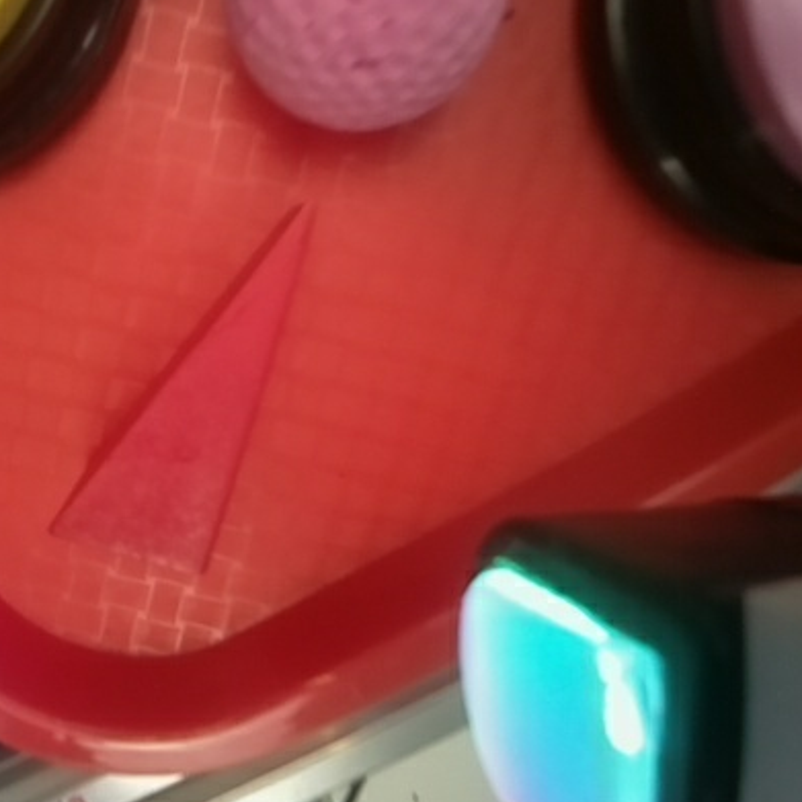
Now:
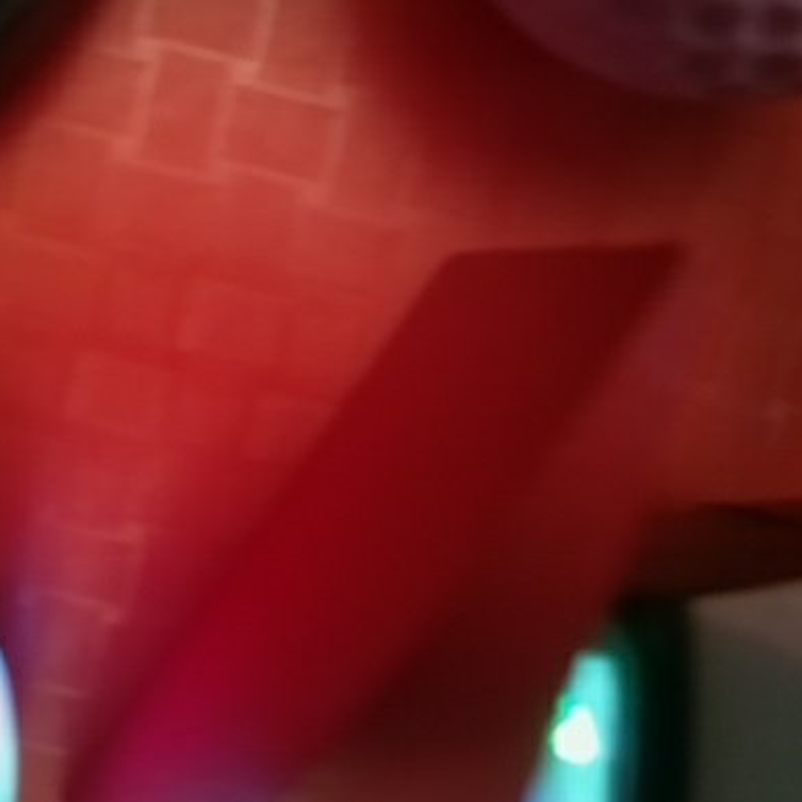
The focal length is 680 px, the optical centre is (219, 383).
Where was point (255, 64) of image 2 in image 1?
[177, 110]
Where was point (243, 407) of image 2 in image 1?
[173, 270]
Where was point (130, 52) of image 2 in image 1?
[120, 105]
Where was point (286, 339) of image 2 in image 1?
[193, 238]
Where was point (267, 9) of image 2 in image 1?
[182, 84]
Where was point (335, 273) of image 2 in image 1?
[215, 206]
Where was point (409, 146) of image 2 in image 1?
[248, 146]
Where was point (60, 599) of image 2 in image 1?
[87, 366]
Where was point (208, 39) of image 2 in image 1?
[155, 98]
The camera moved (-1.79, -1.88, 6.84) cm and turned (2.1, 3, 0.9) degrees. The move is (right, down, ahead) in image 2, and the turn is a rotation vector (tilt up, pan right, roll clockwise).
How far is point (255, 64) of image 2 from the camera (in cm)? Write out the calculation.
In image 1: (177, 110)
Lens distortion: small
Without the rotation = (177, 110) rotated by (-2.1, -3, -0.9) degrees = (138, 138)
Parallax in x = 138 - 255 = -117 px
Pixels from centre = 138 - 219 = -81 px
Depth = (focal length · move right - pixels from centre · move ahead) / parallax = (680 · (-1.79) - (-81) · 6.84) / (-117) = (-1217.2 - (-554.04)) / (-117) = -663.16 / (-117) = 5.7 cm
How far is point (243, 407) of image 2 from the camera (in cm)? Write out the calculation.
In image 1: (173, 270)
Lens distortion: small
Without the rotation = (173, 270) rotated by (-2.1, -3, -0.9) degrees = (136, 296)
Parallax in y = 296 - 407 = -111 px
Pixels from centre = 296 - 383 = -87 px
Depth = (focal length · move down - pixels from centre · move ahead) / parallax = (680 · (-1.88) - (-87) · 6.84) / (-111) = (-1278.4 - (-595.08)) / (-111) = -683.32 / (-111) = 6.2 cm
